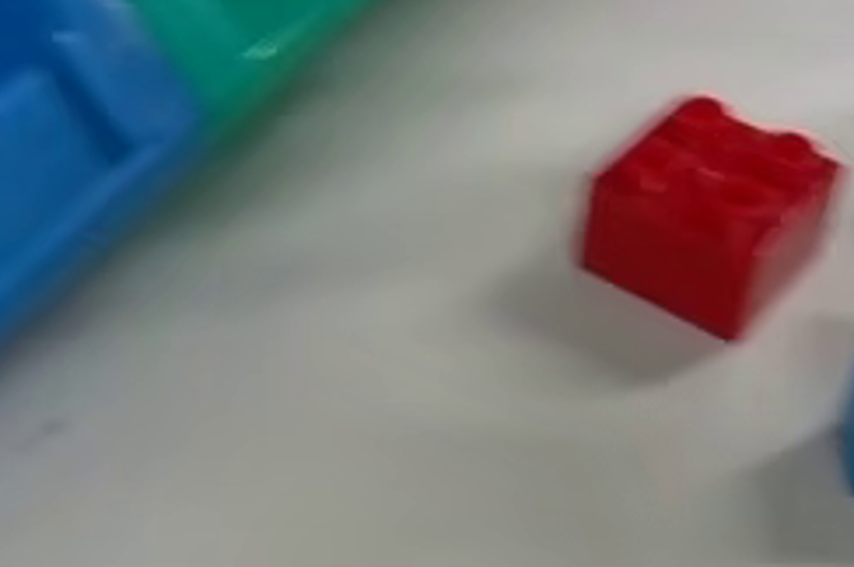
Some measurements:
In this picture, how far from the camera is the red block seen at (708, 211) in inches? Round it. Return JSON.
Answer: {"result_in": 9}
The red block seen at (708, 211) less wide than 2 inches? Return JSON.
Answer: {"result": true}
